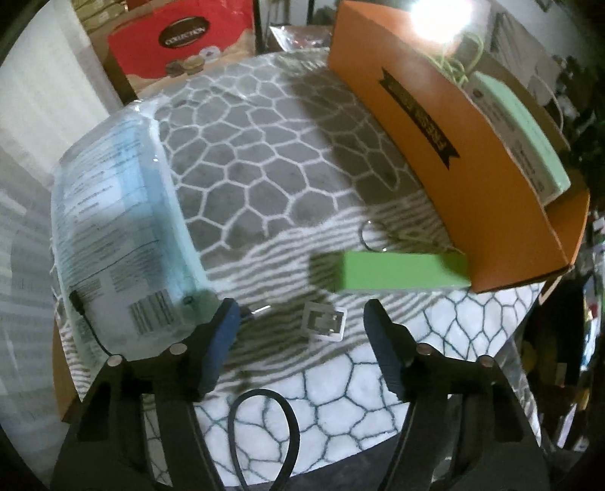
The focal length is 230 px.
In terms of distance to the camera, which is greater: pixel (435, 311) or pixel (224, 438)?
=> Pixel (435, 311)
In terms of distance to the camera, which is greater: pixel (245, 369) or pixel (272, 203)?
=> Pixel (272, 203)
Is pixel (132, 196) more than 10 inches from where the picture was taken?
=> No
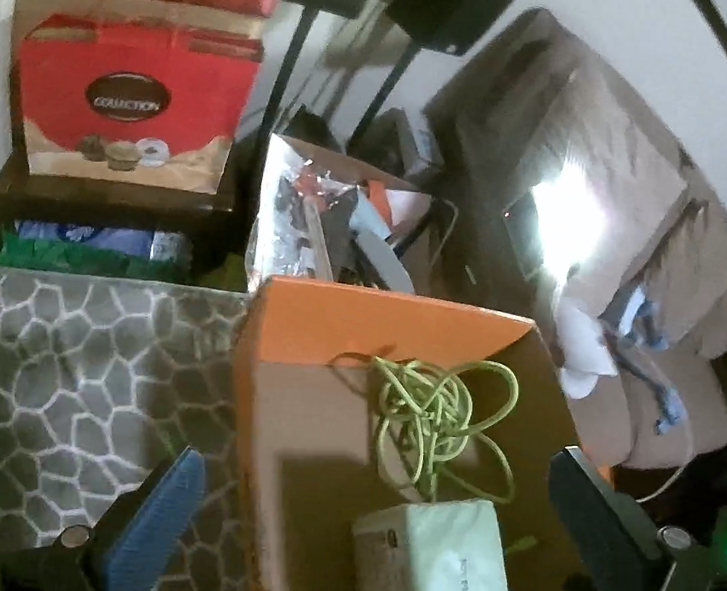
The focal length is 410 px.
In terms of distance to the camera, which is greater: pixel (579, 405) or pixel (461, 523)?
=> Pixel (579, 405)
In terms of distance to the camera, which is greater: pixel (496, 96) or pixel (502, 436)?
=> Pixel (496, 96)
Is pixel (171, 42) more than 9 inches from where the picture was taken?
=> Yes
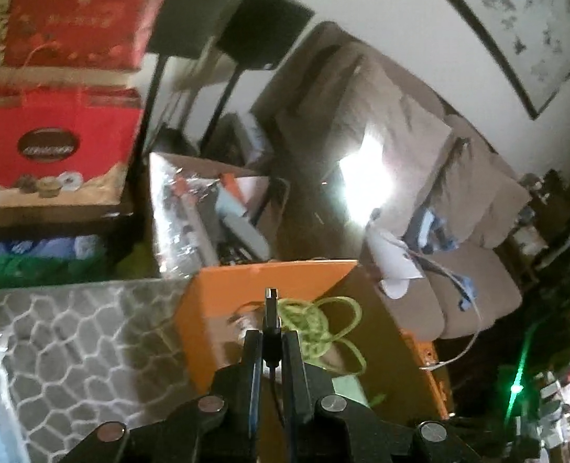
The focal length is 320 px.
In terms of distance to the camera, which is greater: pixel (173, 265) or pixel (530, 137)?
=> Pixel (530, 137)
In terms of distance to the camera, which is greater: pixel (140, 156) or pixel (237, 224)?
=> Pixel (140, 156)
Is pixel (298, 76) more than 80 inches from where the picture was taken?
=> No
